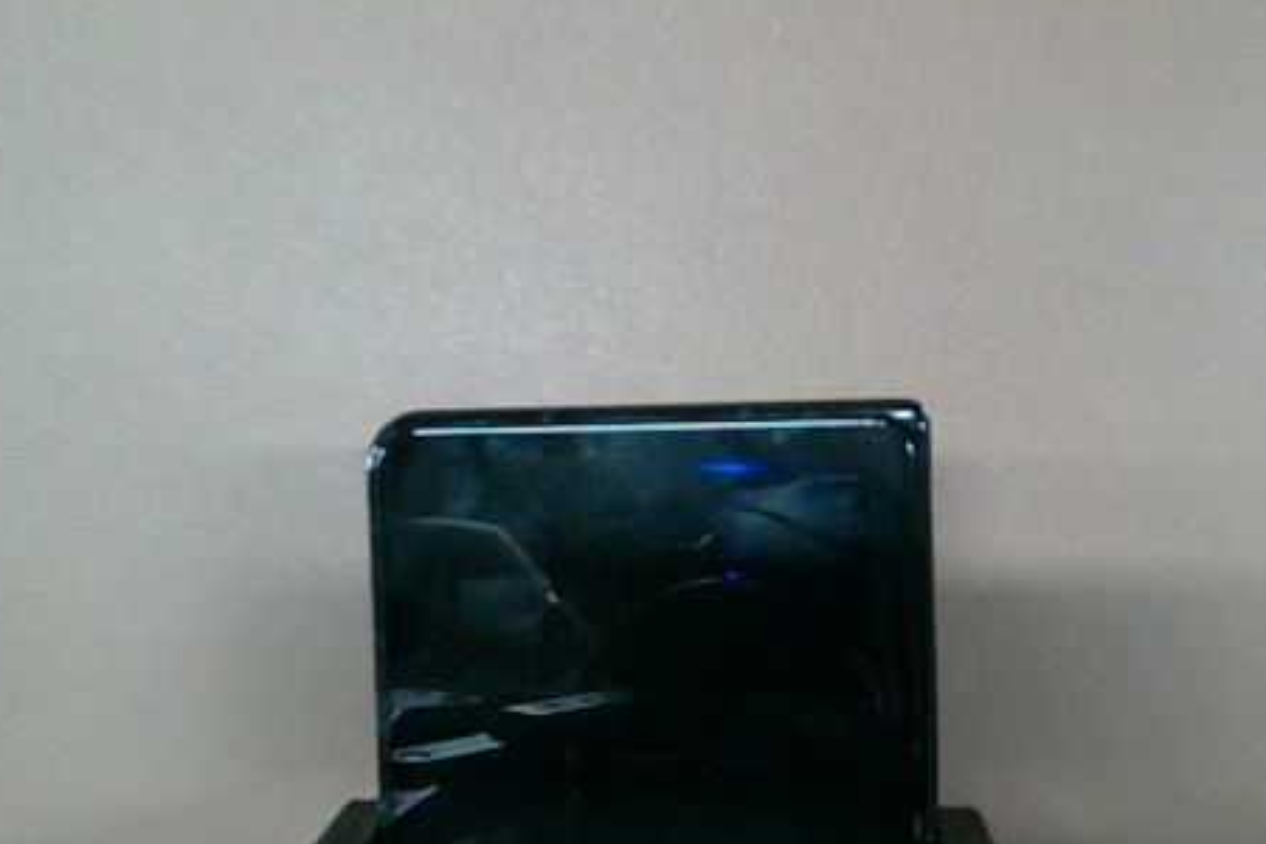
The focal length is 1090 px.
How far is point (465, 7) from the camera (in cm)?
17.7
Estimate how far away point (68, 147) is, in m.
0.173
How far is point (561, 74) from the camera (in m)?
0.178
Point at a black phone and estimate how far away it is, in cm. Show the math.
Pixel: (656, 634)
Edges: (380, 760), (931, 745)
Apparent size = sqrt((931 - 380)^2 + (760 - 745)^2) = 551 px
Actual size ≈ 6.8 cm
Distance = focal length * actual size / apparent size = 1090 * 6.8 / 551 = 13.5 cm
